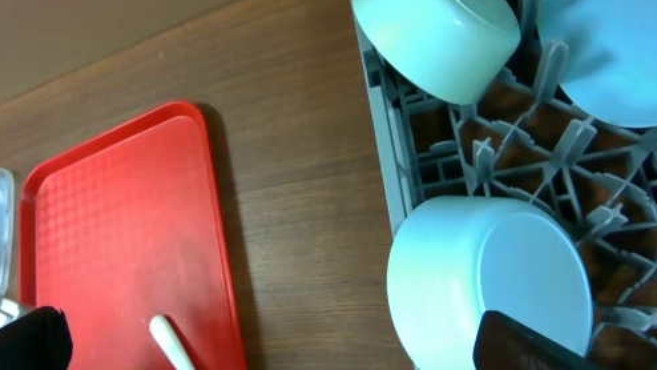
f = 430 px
Q1. Relative to my fingertips, how far to the side is the light blue bowl near column 620, row 0?
A1. right 21.9 cm

Q2. How far forward, along the gripper's axis, is the light blue bowl near column 620, row 0 from the tips of the jaws?
A2. 21.8 cm

Q3. camera view, up or down, to get the fingers pointed at the light blue bowl near column 620, row 0
A3. up

